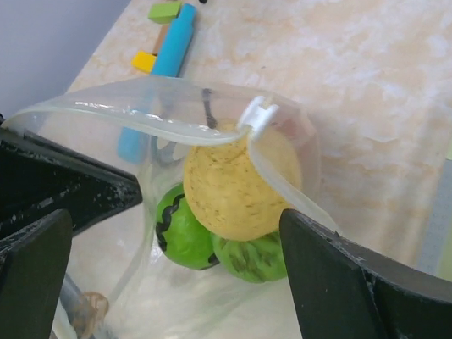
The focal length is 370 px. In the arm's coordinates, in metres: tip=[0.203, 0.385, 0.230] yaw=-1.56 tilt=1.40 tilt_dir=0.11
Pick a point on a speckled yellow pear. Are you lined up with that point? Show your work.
Speckled yellow pear: at (239, 206)
Spot straight below the gripper: (275, 280)
Error right in the picture: about 0.005 m (measured in the arm's xy plane; from this camera angle, the point appears left of the landing spot)
Error up in the picture: about 0.027 m
Picture right, in the arm's axes = (cos(yaw), sin(yaw)) = (cos(-1.56), sin(-1.56)) = (0.011, -1.000)
Picture up, in the arm's axes = (-sin(yaw), cos(yaw)) = (1.000, 0.011)
Move = error right * picture right + error up * picture up = 0.005 * (0.011, -1.000) + 0.027 * (1.000, 0.011) = (0.027, -0.005) m
Goal = tip + move = (0.203, 0.385) + (0.027, -0.005) = (0.230, 0.380) m
Length of the move = sqrt(0.027^2 + (-0.005)^2) = 0.027 m
Lined up (within 0.02 m)? 0.027 >= 0.02, so no
